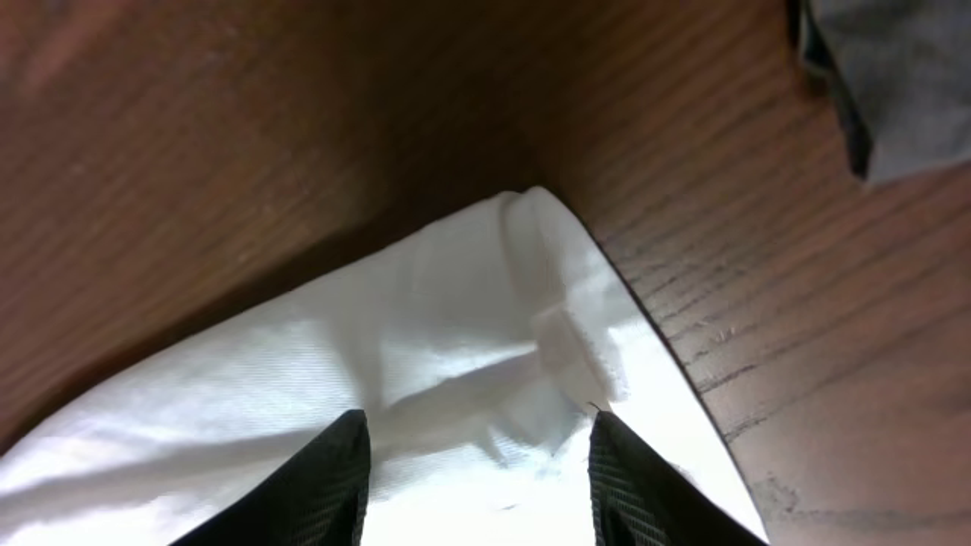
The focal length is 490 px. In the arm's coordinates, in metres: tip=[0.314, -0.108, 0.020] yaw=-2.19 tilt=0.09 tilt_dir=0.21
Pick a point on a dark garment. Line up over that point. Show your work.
Dark garment: pixel (885, 46)
Going straight down, the gripper lands at: (488, 377)
Error right in the picture: about 0.064 m
Error up in the picture: about 0.072 m
Picture right, in the arm's axes = (cos(yaw), sin(yaw)) = (cos(-2.19), sin(-2.19)) = (-0.580, -0.814)
Picture up, in the arm's axes = (-sin(yaw), cos(yaw)) = (0.814, -0.580)
Move = error right * picture right + error up * picture up = 0.064 * (-0.580, -0.814) + 0.072 * (0.814, -0.580) = (0.021, -0.094) m
New position = tip + move = (0.314, -0.108) + (0.021, -0.094) = (0.335, -0.202) m
Length of the move = sqrt(0.021^2 + (-0.094)^2) = 0.096 m
Already lined up (within 0.02 m)? 0.096 >= 0.02, so no
